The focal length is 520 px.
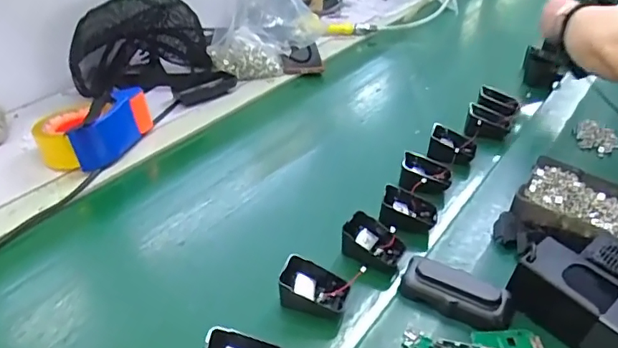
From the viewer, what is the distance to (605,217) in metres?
0.613

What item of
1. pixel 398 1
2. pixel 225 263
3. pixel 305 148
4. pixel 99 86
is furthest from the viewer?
pixel 398 1

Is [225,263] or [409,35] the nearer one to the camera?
[225,263]

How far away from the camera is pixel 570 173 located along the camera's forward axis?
66.5cm

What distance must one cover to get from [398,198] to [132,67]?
22.65 inches

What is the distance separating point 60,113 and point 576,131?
0.780m

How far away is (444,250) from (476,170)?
0.203 meters

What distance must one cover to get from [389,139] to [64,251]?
0.624m

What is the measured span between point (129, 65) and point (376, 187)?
20.73 inches

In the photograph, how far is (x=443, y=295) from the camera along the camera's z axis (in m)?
0.511

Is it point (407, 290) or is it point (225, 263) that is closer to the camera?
point (407, 290)

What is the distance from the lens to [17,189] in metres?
0.663

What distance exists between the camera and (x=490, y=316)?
0.494 m

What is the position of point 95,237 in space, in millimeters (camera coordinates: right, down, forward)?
(-272, 81, 668)

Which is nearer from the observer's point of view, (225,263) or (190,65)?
(225,263)

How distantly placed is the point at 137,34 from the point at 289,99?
301 millimetres

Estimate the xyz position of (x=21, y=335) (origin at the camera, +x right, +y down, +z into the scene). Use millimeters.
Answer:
(-329, 185, 599)

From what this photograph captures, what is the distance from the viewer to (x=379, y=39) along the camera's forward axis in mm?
1146

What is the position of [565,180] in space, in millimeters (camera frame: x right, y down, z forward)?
(324, 8, 659)

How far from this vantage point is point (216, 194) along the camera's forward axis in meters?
0.676

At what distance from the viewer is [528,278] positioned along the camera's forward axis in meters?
0.501

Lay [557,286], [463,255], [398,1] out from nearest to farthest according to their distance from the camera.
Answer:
[557,286] < [463,255] < [398,1]

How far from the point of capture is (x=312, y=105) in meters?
1.014
